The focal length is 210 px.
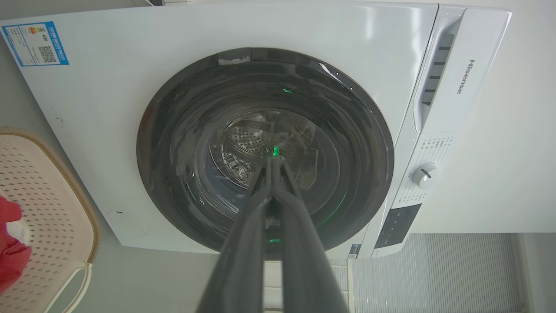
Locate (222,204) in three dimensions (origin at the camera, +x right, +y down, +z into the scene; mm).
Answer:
(-127, 129, 500)

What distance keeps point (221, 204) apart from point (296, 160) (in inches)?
8.04

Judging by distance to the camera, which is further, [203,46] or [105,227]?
[105,227]

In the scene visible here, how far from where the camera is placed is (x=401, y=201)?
1.686 feet

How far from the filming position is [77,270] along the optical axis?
0.380 meters

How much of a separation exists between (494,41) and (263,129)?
0.418 metres

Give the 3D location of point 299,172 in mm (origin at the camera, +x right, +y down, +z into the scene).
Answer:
(49, 51, 479)

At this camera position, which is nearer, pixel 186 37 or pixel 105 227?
pixel 186 37

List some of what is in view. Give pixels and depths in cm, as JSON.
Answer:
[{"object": "basket", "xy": [47, 208], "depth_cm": 38.2}]

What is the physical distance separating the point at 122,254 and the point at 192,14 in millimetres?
703

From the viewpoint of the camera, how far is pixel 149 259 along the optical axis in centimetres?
74.8

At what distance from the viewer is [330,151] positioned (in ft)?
1.335

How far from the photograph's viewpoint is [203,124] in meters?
0.380

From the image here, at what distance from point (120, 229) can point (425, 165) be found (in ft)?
2.625

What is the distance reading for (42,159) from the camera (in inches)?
12.89

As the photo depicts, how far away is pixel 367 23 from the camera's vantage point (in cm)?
29.7

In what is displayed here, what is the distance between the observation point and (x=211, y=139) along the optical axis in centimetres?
42.3
